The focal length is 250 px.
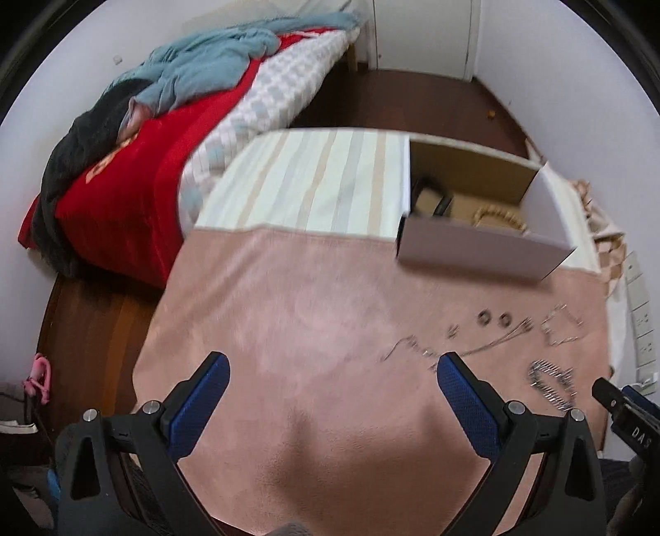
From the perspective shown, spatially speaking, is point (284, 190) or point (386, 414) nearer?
point (386, 414)

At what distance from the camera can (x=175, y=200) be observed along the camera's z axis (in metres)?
0.32

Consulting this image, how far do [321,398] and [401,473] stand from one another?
0.314ft

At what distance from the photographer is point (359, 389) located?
0.639ft

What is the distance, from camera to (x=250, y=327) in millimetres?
228

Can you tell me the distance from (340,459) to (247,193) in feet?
1.06

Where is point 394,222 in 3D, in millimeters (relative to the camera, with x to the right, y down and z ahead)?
(68, -62, 266)

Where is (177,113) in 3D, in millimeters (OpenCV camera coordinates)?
(-370, -397, 420)

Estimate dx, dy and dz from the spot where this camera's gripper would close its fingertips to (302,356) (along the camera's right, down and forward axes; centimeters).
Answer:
(-2.5, 3.2, 8.2)

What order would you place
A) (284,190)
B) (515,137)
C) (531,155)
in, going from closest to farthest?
(284,190) → (531,155) → (515,137)

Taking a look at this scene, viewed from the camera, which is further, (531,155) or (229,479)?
(531,155)

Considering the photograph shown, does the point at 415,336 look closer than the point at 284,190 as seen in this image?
Yes

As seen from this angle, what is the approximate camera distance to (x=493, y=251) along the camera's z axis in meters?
0.20

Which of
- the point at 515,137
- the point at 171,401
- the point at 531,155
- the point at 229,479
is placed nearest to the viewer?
the point at 171,401

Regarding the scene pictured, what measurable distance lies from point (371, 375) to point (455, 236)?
136 mm

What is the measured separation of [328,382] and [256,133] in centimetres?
43.6

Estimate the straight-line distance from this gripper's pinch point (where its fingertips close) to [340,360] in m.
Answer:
0.09

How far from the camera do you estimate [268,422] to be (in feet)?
0.61

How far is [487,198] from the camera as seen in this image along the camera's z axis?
0.888 ft

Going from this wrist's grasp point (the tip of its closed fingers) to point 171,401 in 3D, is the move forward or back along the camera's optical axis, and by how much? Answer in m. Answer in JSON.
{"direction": "back", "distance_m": 0.065}

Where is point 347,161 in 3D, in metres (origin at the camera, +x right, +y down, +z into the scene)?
(0.021, -0.162, 0.320)

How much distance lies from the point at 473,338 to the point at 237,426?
22.7 centimetres

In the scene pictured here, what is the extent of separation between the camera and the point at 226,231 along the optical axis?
28.4 centimetres

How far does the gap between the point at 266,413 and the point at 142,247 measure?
0.43 metres

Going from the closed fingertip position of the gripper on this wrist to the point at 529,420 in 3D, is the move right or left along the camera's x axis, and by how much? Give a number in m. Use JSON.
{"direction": "right", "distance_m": 0.063}

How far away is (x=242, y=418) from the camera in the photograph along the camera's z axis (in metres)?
0.19

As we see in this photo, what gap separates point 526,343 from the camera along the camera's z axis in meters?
0.19
